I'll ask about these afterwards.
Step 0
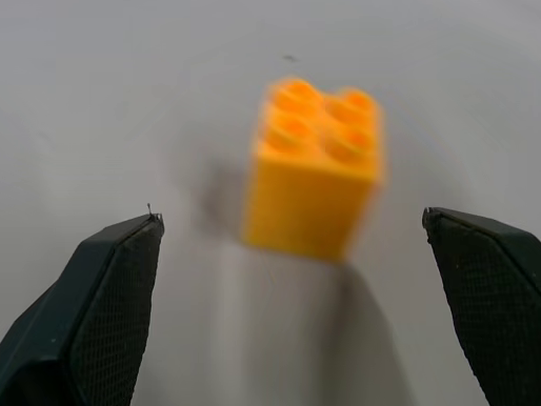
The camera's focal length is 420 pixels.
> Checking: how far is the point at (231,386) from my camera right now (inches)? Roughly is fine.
Somewhere near 4 inches.
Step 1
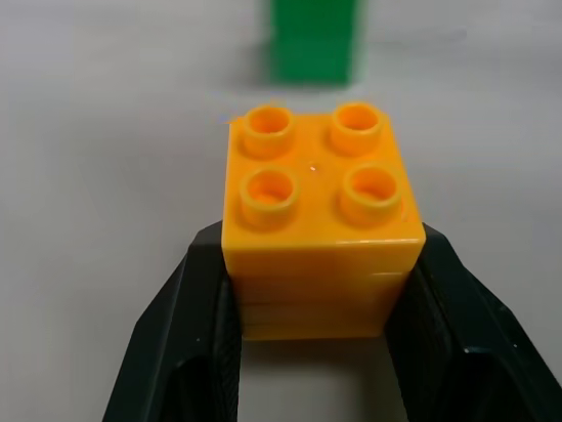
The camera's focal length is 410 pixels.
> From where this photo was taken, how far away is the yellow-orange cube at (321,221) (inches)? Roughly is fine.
Depth: 3 inches.
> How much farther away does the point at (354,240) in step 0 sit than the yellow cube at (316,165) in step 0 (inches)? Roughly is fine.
Around 1 inch deeper.
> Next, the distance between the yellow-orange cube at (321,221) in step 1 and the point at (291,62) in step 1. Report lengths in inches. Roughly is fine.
Just about 4 inches.
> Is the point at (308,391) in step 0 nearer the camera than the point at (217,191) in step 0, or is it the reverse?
It looks like the point at (308,391) in step 0 is nearer.
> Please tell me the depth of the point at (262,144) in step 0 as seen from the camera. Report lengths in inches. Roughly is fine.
I'd estimate 4 inches.
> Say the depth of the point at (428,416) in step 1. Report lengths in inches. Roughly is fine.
Its depth is about 3 inches.
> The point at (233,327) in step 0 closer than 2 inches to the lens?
No.
